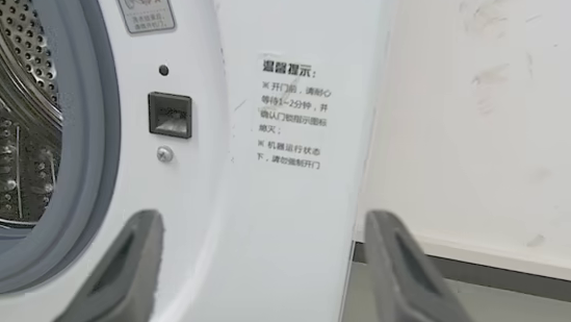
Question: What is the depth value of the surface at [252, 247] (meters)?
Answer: Roughly 0.256 meters from the viewpoint.

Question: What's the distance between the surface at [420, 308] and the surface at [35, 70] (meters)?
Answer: 0.754 meters or so.

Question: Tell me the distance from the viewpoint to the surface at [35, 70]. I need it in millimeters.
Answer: Somewhere near 715 millimeters.

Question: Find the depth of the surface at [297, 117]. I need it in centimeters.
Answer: About 22.2 centimeters.

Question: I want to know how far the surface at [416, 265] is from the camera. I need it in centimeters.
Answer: Close to 9.3 centimeters.

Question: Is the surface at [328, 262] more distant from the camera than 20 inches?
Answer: nope

